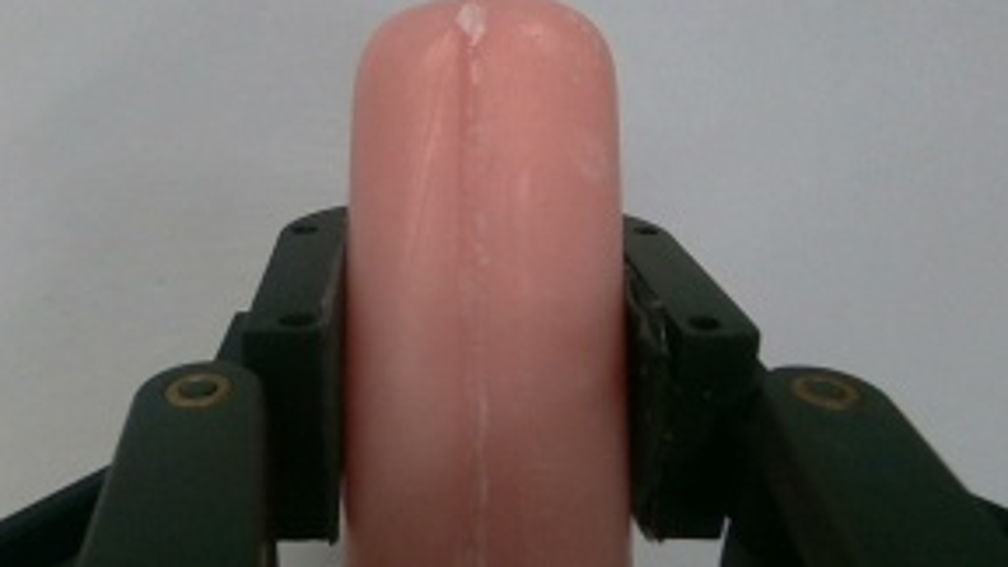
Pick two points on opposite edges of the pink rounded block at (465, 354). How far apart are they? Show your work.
Actual size ≈ 2.9 cm
Edge pixels: (347, 358), (623, 351)
Size in pixels = sqrt((623 - 347)^2 + (358 - 351)^2) = 276 px
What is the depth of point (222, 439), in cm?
6.8
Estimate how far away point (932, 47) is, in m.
0.184
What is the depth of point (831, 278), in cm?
17.1
